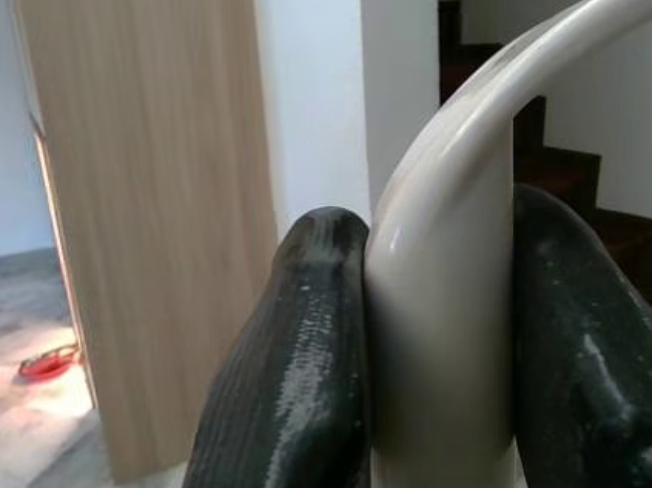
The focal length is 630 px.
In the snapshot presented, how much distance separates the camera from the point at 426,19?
979mm

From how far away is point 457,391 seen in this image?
7.6 centimetres

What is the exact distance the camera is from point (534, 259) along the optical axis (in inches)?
2.80

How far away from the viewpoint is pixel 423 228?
0.230ft

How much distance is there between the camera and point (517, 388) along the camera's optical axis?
76 millimetres

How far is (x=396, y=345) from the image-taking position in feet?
0.251

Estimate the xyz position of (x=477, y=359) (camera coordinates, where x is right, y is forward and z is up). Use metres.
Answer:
(0.018, 0.075, -0.014)

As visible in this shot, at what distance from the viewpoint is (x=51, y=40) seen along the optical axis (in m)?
1.124

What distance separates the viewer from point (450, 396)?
0.251 feet

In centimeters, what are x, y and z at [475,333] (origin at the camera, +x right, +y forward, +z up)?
(1.8, 7.4, -1.1)

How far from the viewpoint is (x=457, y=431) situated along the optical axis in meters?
0.078

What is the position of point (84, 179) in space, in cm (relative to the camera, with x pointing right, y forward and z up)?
(-46.3, 120.9, 12.6)

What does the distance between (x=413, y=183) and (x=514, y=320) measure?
0.070 ft
